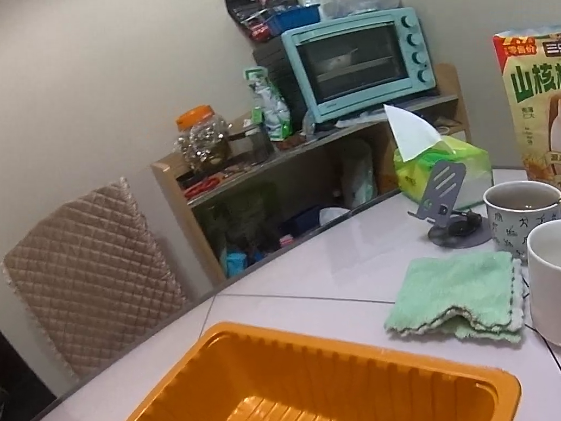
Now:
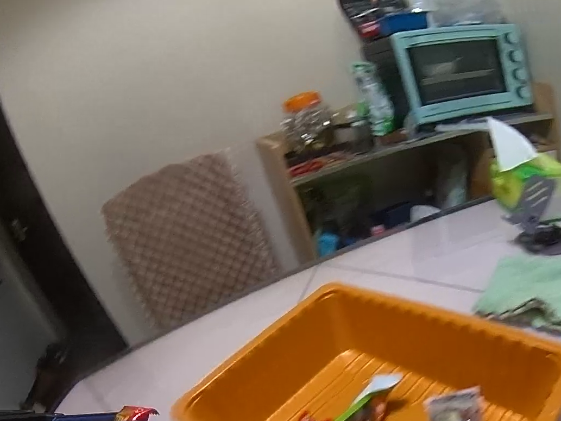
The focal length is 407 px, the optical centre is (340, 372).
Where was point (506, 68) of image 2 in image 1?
[405, 53]
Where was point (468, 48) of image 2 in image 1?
[363, 37]
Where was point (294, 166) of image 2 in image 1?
[190, 187]
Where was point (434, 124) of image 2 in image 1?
[333, 121]
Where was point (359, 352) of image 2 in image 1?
[260, 398]
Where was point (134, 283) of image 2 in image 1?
[46, 334]
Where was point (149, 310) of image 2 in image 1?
[65, 360]
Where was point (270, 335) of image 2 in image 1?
[157, 397]
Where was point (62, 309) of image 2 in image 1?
out of view
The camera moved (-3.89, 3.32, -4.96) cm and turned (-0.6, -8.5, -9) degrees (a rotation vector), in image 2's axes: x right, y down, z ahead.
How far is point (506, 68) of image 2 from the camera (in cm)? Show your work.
Match in image 1: (405, 53)
Lens distortion: too large to triangulate
Depth by eye ≈ 92.3 cm
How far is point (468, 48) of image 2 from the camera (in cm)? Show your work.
Match in image 1: (363, 37)
Lens distortion: too large to triangulate
Depth by eye ≈ 88.4 cm
